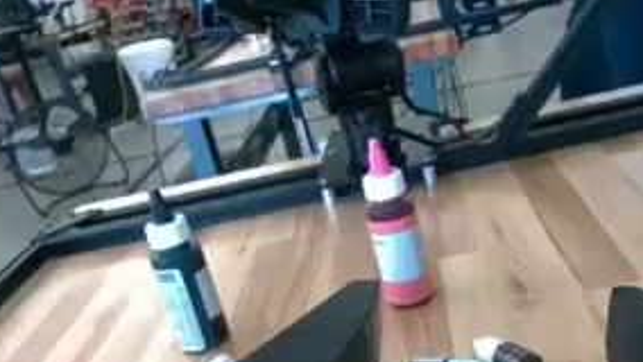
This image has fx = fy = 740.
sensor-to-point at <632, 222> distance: 55.1 cm.
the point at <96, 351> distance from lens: 59.8 cm.
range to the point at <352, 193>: 79.8 cm.
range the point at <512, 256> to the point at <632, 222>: 10.1 cm.
